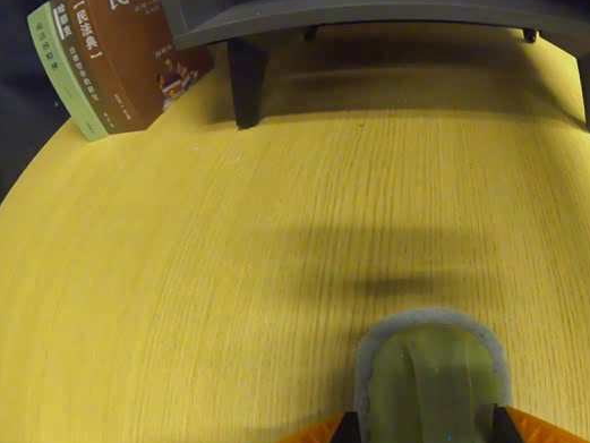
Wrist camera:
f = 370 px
Depth to the table at <144, 296>, please. Reply in plain English.
242 mm, roughly.
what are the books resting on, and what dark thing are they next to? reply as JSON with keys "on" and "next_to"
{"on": "yellow wood-grain tabletop", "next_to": "dark grey stand with legs"}
Can you tell if the spot at pixel <300, 272> is more than 300 mm away from the camera? Yes or no?
no
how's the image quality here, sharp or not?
a bit soft and grainy
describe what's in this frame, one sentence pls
A wrist-camera view of a yellowish wood-grain tabletop with books and a dark grey legged stand at the far side, and a rounded greenish object with a pale grey rim between orange-and-black gripper tips at the bottom.
